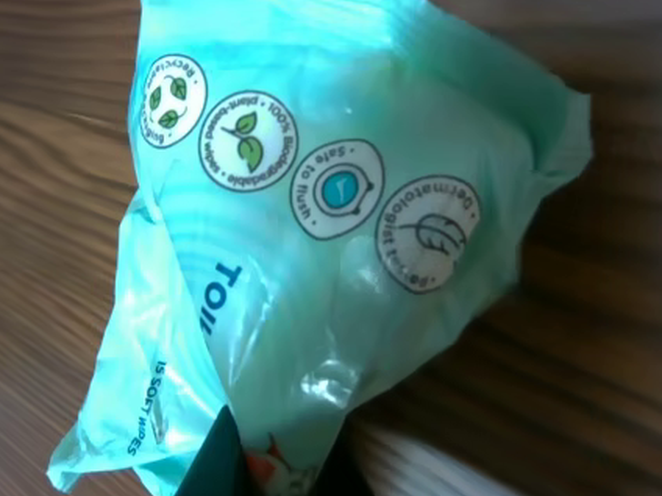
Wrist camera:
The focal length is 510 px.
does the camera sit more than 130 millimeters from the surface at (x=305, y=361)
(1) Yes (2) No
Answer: (2) No
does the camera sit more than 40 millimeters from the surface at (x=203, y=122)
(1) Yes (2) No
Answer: (1) Yes
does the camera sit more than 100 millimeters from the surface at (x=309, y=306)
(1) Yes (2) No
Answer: (2) No
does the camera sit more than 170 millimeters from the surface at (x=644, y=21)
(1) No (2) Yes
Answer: (1) No
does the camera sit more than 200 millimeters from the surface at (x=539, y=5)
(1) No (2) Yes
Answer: (1) No
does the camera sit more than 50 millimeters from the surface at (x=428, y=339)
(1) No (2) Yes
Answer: (2) Yes
